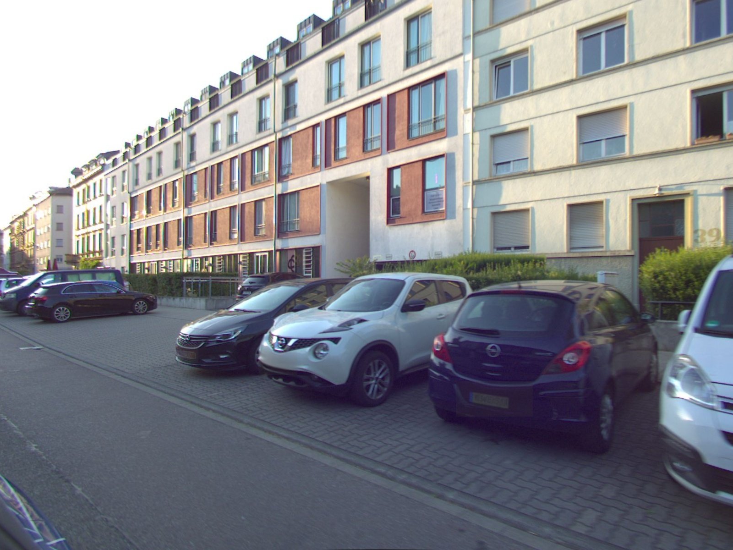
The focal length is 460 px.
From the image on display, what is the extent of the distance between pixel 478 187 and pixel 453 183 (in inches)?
48.5

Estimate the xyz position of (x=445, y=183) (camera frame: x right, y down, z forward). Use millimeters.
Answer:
(3432, -3835, 19653)

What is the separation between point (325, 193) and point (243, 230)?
9471 millimetres

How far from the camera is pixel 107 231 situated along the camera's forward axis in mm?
57647

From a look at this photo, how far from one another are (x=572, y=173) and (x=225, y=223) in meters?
25.8

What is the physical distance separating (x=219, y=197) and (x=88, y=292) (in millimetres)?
18765

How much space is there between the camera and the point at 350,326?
5449 mm

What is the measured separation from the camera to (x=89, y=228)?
6340 centimetres

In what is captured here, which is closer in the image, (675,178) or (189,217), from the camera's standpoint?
(675,178)

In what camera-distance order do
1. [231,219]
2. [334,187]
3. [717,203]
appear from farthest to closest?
[231,219]
[334,187]
[717,203]

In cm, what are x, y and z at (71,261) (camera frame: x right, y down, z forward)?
(-4403, -197, 6979)

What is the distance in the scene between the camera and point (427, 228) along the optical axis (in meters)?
20.4

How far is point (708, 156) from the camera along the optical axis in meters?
13.3

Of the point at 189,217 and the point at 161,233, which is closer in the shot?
the point at 189,217

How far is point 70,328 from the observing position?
50.0 ft

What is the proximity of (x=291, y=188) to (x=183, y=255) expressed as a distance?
54.6 feet

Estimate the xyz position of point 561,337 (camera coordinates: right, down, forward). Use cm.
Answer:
(163, 51, 376)

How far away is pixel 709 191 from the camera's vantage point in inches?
524

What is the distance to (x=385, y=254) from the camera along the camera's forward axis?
22349mm

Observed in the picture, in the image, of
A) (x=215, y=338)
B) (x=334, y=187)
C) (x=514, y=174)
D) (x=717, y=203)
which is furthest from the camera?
(x=334, y=187)

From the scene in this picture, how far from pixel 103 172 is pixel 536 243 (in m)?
58.0

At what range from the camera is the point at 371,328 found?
5.44 metres

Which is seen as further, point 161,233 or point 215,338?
point 161,233
